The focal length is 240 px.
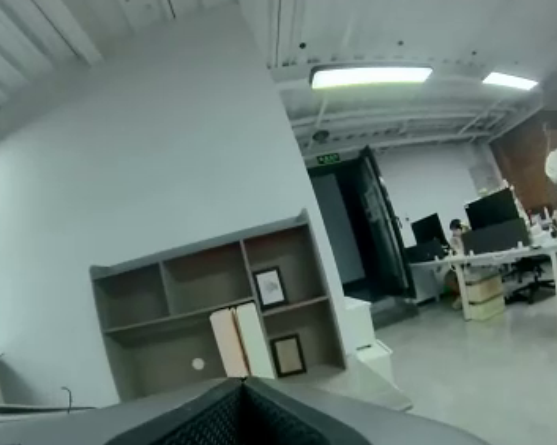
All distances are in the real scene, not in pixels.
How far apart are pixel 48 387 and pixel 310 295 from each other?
1350 mm

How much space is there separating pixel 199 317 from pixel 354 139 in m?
3.500

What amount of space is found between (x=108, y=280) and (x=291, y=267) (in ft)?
2.495

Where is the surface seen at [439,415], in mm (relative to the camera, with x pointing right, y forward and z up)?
(1018, 1038, -1117)

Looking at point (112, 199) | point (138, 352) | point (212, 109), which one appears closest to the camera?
point (138, 352)

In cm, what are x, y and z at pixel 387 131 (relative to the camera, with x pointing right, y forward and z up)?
(172.9, 364.7, 146.0)

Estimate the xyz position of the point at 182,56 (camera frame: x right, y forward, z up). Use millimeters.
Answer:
(-508, 1163, 949)

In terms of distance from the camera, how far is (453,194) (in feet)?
12.260

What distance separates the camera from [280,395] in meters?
0.085

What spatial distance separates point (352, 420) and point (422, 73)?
2.634 meters

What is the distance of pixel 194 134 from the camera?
1.041 metres

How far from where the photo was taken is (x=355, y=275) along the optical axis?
3.826 metres

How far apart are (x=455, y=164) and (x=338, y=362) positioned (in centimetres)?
456.1

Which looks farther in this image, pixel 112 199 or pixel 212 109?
pixel 212 109

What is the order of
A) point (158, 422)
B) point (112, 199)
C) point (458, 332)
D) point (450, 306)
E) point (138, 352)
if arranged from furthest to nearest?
1. point (450, 306)
2. point (458, 332)
3. point (112, 199)
4. point (138, 352)
5. point (158, 422)

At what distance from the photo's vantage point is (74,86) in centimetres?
108.3

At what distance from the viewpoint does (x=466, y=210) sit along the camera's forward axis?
7.512 ft

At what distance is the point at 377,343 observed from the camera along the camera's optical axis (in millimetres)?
1294

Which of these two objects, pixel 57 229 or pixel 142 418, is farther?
pixel 57 229

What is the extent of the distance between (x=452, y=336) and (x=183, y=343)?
259.7cm

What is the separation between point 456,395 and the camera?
116.5 cm

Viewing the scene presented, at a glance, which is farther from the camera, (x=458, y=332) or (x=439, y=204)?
(x=439, y=204)

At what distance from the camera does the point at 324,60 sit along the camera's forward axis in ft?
6.768
